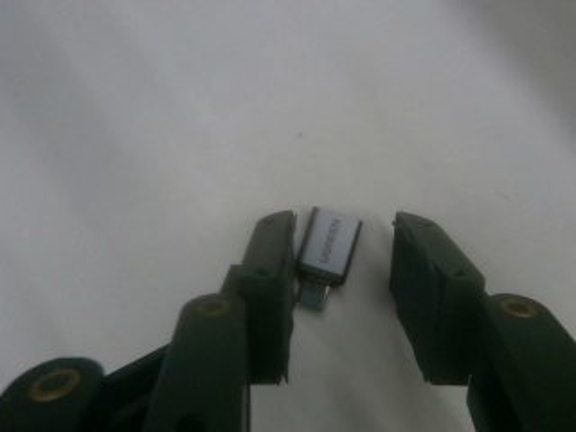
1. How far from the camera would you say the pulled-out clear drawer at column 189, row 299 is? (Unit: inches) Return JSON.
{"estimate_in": null}
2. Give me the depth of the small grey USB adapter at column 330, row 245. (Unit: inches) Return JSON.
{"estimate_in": 3.7}
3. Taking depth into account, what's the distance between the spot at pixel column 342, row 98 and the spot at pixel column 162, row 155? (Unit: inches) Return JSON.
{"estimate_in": 2.3}
